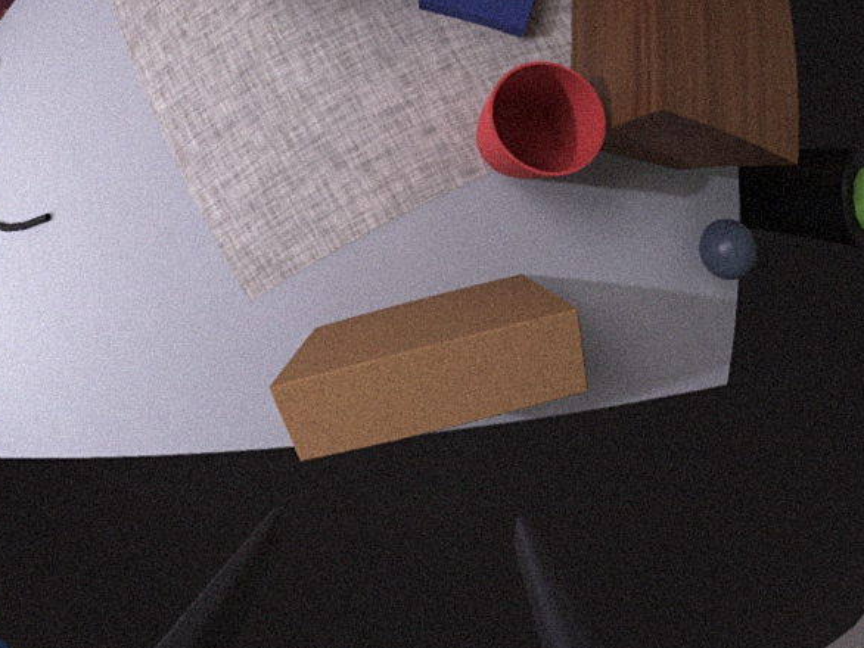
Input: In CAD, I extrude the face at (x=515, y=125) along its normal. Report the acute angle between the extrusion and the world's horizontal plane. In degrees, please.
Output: 90 deg
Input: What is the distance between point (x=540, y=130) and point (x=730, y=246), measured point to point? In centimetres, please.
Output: 13.2 cm
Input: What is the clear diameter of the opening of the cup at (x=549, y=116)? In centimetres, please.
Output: 5.0 cm
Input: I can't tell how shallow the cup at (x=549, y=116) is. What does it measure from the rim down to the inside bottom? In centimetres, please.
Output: 5.9 cm
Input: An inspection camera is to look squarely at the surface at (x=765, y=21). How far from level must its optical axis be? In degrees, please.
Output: 90 deg
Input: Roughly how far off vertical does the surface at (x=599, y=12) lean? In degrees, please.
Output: 0 deg
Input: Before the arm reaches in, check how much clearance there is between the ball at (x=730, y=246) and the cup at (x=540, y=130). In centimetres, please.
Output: 10.4 cm
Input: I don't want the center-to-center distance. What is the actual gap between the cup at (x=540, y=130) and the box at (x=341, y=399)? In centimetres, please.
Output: 5.2 cm
